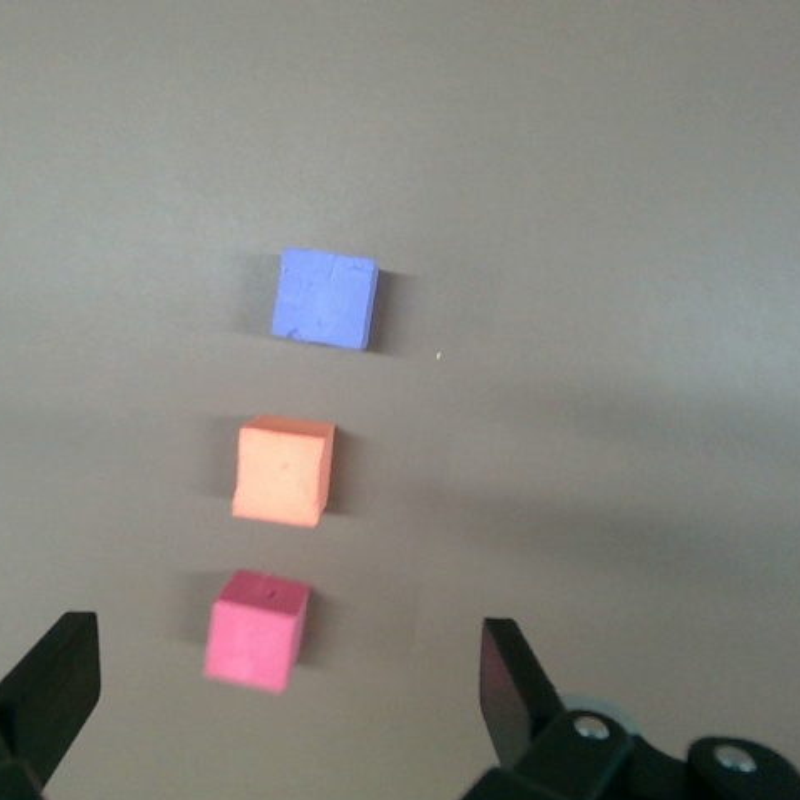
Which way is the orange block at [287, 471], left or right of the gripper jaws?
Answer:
Left.
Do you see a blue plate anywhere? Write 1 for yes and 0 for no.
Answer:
0
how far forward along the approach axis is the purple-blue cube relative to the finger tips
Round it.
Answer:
11 inches forward.
